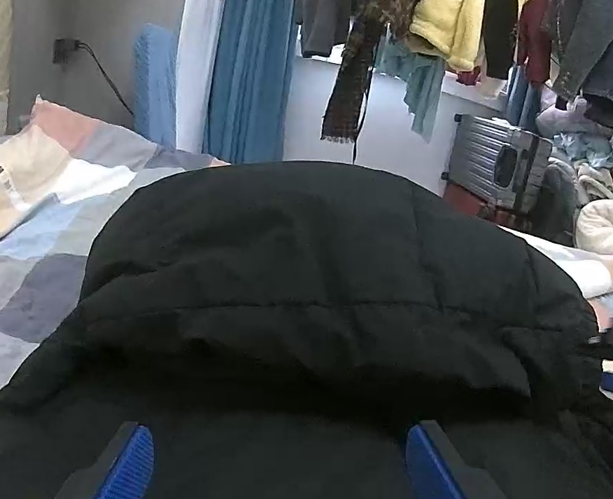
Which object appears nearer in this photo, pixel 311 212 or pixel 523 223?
pixel 311 212

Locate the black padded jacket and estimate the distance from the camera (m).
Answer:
(323, 313), 0.302 m

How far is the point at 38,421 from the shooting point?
232mm

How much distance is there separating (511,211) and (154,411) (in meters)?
2.050

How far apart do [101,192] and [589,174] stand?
2149 mm

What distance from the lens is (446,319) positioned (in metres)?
0.309

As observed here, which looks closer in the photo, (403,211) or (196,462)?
(196,462)

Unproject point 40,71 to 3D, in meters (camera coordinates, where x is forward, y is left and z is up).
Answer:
(1.160, 0.866, 0.634)

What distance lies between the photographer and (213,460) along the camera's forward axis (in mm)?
237

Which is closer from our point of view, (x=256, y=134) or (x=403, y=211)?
(x=403, y=211)

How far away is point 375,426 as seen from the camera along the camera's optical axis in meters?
0.287

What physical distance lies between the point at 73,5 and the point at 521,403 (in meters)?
1.711

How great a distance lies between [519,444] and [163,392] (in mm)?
273

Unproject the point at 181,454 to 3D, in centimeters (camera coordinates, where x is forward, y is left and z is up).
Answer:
(23.6, 7.7, -12.5)

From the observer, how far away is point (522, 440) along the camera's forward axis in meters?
0.282

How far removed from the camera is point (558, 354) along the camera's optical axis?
1.009 ft

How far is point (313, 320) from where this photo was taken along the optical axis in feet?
0.987

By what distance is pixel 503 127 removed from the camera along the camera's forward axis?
1886 millimetres
